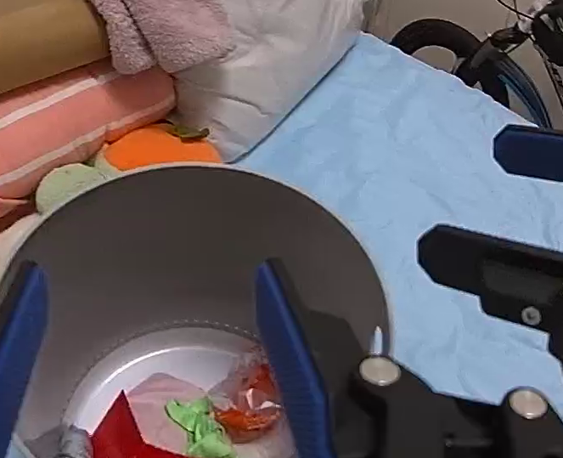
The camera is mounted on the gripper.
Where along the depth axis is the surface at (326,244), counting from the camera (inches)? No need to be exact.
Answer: The surface at (326,244) sits about 13 in away.
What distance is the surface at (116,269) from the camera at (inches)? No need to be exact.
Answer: I'd estimate 15 in.
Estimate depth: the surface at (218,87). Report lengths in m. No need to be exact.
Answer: About 0.66 m from the camera.
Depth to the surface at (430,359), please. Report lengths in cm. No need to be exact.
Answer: Its depth is about 58 cm.
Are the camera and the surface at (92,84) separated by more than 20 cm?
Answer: Yes
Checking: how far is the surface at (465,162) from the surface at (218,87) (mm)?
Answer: It comes to 409 mm.
